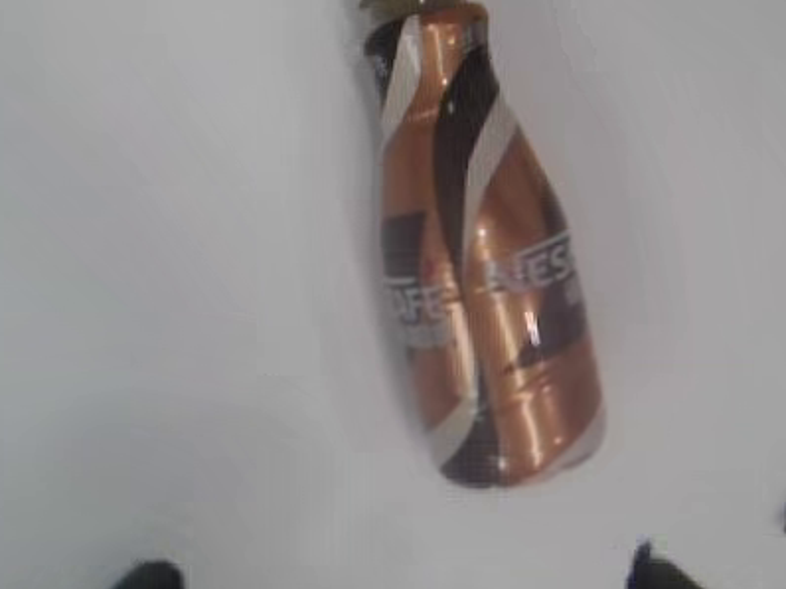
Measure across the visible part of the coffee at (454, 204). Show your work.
Physical size ≈ 5.0 cm
Endpoints: (380, 220), (550, 185)
Size in pixels = √((550 − 380)² + (220 − 185)²) = 174 px
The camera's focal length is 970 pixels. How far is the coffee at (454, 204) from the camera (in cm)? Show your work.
Depth = focal length × physical size / size in pixels = 970 × 5.0 / 174 = 27.9 cm
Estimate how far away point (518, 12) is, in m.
0.313
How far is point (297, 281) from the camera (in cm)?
31.5
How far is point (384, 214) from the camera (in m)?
0.287
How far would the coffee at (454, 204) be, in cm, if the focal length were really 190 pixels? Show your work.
Depth = focal length × physical size / size in pixels = 190 × 5.0 / 174 = 5.5 cm
